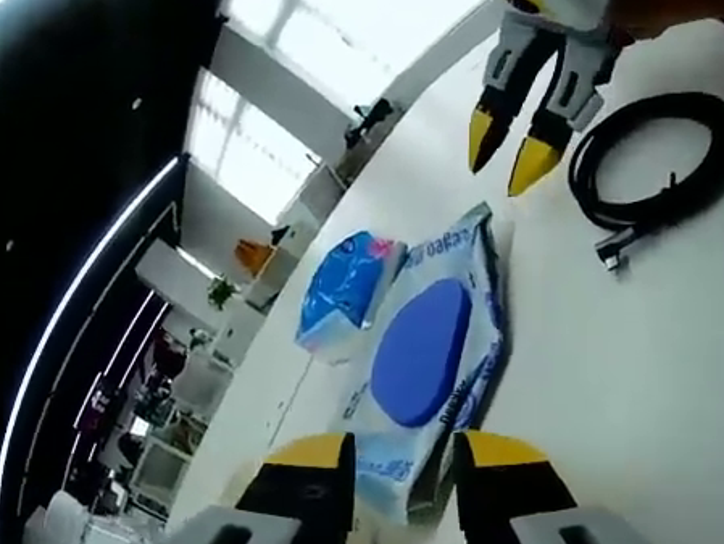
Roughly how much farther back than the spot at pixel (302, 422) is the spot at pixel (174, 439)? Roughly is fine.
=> about 1.8 meters
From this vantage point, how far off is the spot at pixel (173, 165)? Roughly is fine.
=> about 4.1 meters
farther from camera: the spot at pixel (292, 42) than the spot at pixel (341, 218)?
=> yes
